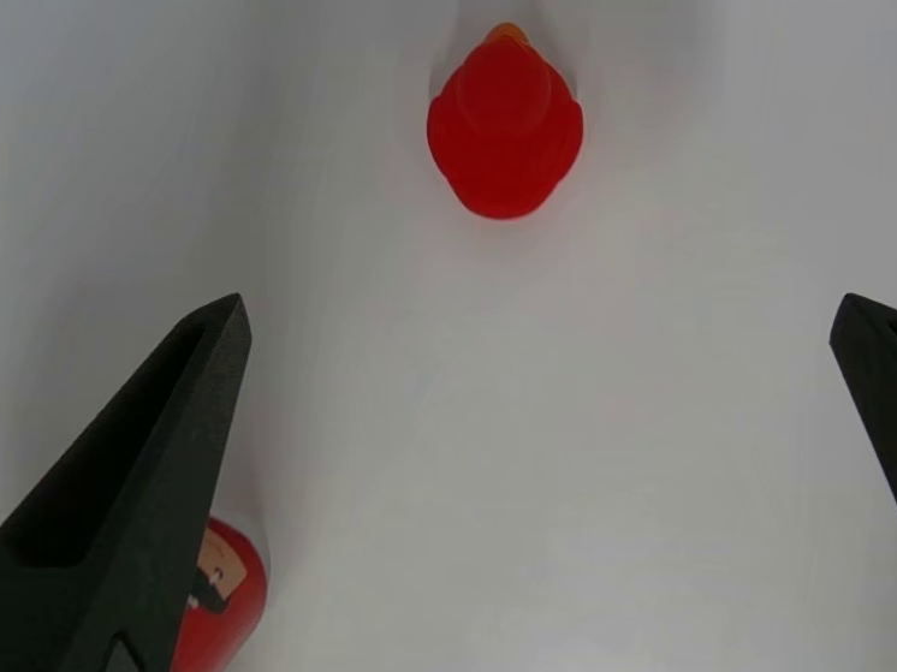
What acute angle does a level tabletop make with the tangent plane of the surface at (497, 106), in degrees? 20
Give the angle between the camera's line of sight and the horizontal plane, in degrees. 82
